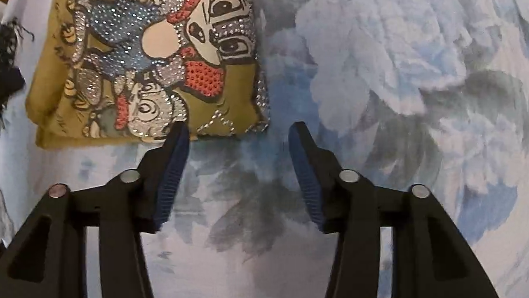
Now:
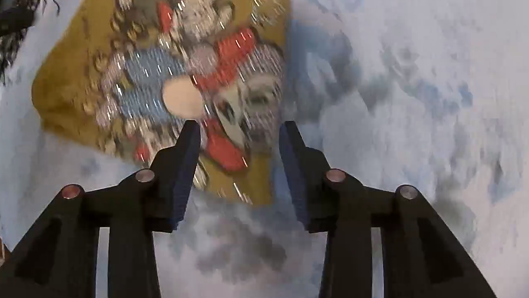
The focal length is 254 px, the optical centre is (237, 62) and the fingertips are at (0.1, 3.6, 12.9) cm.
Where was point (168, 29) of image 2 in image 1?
out of view
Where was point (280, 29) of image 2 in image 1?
out of view
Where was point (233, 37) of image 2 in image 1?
out of view
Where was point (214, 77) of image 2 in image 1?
[184, 7]
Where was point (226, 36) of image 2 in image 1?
out of view
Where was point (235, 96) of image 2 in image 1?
[200, 13]
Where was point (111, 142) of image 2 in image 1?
[93, 122]
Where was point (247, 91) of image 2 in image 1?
[209, 2]
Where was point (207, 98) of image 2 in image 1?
[180, 28]
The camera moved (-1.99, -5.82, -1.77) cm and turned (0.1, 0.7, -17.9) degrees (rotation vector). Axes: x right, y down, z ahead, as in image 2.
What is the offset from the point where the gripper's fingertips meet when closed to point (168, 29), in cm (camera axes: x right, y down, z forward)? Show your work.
Same point in image 1: out of view, so can't triangulate
Depth ≈ 21.9 cm
Right of the camera ≈ -6.1 cm
Down from the camera ≈ -2.9 cm
From the fingertips = (right, down, depth) - fingertips = (-6.1, -2.9, 21.9) - (0.1, 3.6, 12.9) = (-6.2, -6.5, 9.0) cm
Would closing now pinch that exact spot? no
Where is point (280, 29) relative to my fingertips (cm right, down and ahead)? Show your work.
Same point in image 1: out of view, so can't triangulate
Depth ≈ 19.0 cm
Right of the camera = (x - centre x) × depth / focal length = (280 - 237) × 19.0 / 254 = 3.2 cm
Down from the camera = (y - centre y) × depth / focal length = (29 - 62) × 19.0 / 254 = -2.5 cm
From the fingertips = (right, down, depth) - fingertips = (3.2, -2.5, 19.0) - (0.1, 3.6, 12.9) = (3.1, -6.1, 6.1) cm
Would closing now pinch that exact spot? no
